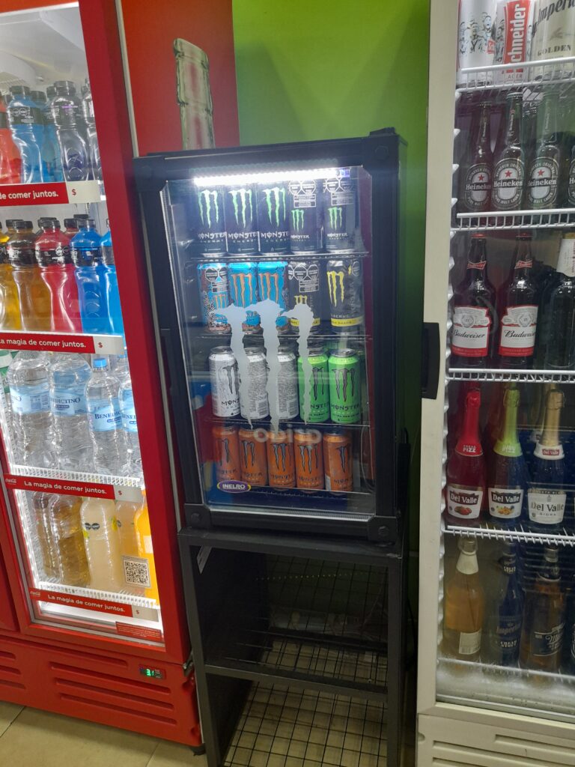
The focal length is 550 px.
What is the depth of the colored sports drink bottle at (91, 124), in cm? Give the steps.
Edge pixels: (84, 82), (97, 180)
True size ≈ 21.9 cm
Size in pixels = √((97 − 84)² + (180 − 82)²) = 99 px
Depth = focal length × true size ÷ size in pixels = 550 × 21.9 ÷ 99 = 121.7 cm
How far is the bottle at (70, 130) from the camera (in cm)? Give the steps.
Edge pixels: (61, 80), (79, 181)
True size ≈ 23.1 cm
Size in pixels = √((79 − 61)² + (181 − 80)²) = 103 px
Depth = focal length × true size ÷ size in pixels = 550 × 23.1 ÷ 103 = 123.3 cm
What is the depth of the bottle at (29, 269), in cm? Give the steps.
Edge pixels: (18, 220), (41, 331)
True size ≈ 27.8 cm
Size in pixels = √((41 − 18)² + (331 − 220)²) = 113 px
Depth = focal length × true size ÷ size in pixels = 550 × 27.8 ÷ 113 = 135.3 cm
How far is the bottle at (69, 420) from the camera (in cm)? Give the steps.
Edge pixels: (69, 354), (73, 470)
True size ≈ 30.7 cm
Size in pixels = √((73 − 69)² + (470 − 354)²) = 116 px
Depth = focal length × true size ÷ size in pixels = 550 × 30.7 ÷ 116 = 145.6 cm
